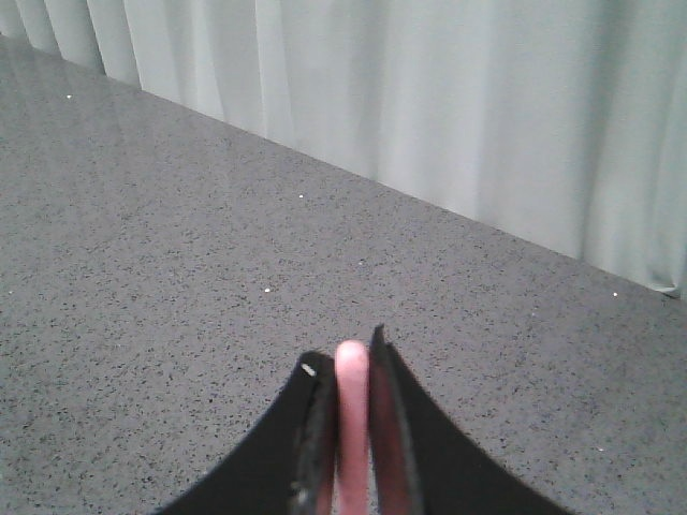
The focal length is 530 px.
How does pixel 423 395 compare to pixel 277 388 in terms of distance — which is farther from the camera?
pixel 277 388

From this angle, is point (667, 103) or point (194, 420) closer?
point (194, 420)

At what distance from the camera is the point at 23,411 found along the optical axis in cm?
38.2

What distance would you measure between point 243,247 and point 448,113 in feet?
0.84

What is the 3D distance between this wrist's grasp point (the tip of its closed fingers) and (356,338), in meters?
0.33

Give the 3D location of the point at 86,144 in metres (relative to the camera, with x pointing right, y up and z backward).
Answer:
(-0.344, 0.137, -0.722)

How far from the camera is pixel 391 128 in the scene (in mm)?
610

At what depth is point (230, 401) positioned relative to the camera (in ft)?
1.28

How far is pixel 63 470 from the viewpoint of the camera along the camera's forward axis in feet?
1.14

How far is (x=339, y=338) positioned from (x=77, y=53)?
2.725 ft

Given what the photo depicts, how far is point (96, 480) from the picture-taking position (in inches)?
13.44

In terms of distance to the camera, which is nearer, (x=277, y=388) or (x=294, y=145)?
(x=277, y=388)

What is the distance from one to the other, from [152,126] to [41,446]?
521 mm

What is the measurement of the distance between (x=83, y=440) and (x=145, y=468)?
5.2 centimetres

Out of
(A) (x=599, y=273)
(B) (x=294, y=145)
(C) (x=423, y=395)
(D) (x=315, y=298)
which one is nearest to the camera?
(C) (x=423, y=395)

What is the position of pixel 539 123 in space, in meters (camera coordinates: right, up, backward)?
(0.184, 0.112, -0.491)

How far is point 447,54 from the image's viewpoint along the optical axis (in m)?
0.53

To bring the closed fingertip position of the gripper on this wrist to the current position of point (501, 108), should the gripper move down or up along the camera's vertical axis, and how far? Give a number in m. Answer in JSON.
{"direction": "up", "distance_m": 0.162}

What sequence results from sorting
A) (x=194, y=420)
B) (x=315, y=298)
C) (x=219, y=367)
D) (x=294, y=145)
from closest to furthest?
(x=194, y=420), (x=219, y=367), (x=315, y=298), (x=294, y=145)

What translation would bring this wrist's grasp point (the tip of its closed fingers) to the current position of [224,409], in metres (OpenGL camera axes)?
(-0.086, -0.087, -0.268)

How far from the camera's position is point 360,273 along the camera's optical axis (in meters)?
0.51

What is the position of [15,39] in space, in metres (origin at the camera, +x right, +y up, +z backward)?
(-0.670, 0.425, -1.099)

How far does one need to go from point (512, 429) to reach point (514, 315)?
119mm

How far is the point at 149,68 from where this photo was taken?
0.85 m

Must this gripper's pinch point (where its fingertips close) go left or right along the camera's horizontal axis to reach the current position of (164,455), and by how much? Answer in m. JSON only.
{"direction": "left", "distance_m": 0.120}

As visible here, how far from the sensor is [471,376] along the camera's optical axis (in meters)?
0.41

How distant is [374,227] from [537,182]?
0.17 meters
